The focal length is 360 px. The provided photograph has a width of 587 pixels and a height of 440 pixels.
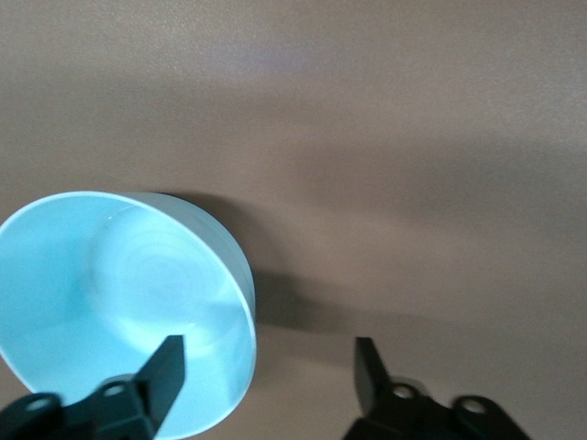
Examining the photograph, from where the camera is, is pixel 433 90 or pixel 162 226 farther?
pixel 162 226

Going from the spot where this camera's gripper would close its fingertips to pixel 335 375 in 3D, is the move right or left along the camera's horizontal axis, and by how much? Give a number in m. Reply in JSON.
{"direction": "right", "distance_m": 0.033}

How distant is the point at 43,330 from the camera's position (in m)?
0.168

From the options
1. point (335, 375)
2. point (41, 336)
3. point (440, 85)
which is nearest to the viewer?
point (440, 85)

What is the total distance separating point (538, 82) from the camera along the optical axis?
141mm

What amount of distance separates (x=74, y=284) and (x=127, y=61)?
0.112 m

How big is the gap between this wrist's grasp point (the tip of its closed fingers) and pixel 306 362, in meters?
0.041

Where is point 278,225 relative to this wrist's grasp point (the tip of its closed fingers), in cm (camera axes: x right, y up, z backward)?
(0.2, 5.8, -0.8)

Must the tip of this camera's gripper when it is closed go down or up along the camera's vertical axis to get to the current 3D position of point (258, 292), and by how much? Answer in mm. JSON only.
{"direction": "up", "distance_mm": 22}

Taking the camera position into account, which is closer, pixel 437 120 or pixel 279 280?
pixel 437 120

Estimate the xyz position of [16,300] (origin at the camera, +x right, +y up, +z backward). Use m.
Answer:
(-0.125, -0.035, -0.157)

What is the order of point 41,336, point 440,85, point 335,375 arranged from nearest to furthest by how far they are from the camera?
point 440,85, point 41,336, point 335,375

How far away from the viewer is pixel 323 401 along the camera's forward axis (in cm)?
20.4

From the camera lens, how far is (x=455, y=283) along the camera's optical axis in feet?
0.564

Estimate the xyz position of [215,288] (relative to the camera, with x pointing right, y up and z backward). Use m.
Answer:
(-0.041, -0.034, -0.182)

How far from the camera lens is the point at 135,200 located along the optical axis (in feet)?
0.415

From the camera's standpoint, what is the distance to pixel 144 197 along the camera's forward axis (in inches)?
5.33

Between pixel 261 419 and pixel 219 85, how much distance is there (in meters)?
0.189

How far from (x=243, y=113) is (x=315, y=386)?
5.99 inches

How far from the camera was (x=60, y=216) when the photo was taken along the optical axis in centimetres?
15.0

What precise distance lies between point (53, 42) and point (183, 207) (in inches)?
3.88

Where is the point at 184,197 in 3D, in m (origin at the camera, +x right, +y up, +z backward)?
(-0.054, 0.012, -0.172)

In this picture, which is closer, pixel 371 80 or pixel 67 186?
pixel 371 80

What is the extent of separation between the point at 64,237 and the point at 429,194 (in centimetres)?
16.8

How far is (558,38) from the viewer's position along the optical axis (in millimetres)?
136

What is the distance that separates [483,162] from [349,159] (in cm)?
5.8

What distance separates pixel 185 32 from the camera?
0.150m
